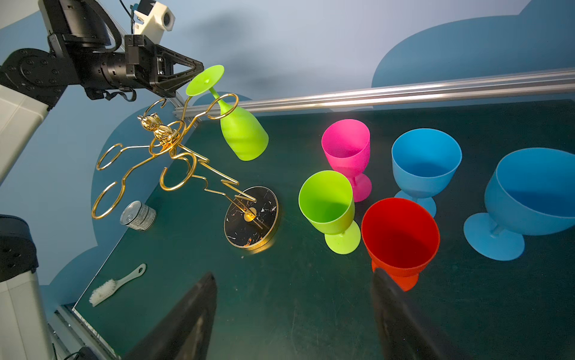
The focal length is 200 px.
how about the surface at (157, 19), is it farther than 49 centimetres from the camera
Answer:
No.
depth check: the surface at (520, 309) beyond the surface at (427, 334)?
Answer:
Yes.
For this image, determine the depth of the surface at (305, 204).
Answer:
Depth: 32.9 centimetres.
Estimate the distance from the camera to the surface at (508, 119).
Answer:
43.1 centimetres from the camera.
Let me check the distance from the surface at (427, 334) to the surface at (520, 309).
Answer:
About 38.8 centimetres, straight-line.
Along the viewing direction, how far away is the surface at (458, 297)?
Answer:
It's roughly 31.2 centimetres from the lens.
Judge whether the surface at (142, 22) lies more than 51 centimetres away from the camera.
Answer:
No.
